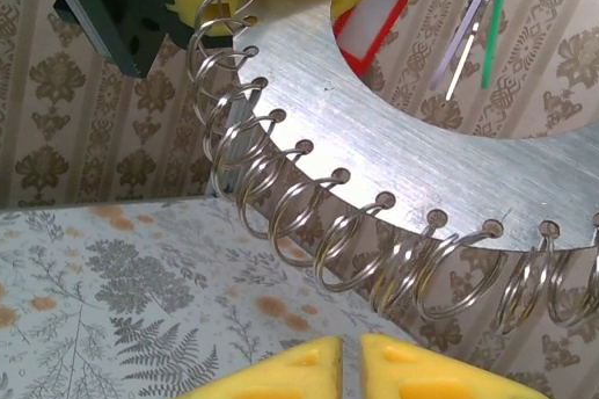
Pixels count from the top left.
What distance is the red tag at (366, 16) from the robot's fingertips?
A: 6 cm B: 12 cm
B
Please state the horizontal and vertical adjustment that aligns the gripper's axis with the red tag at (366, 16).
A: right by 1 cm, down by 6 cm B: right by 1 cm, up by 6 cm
B
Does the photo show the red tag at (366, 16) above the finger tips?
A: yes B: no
A
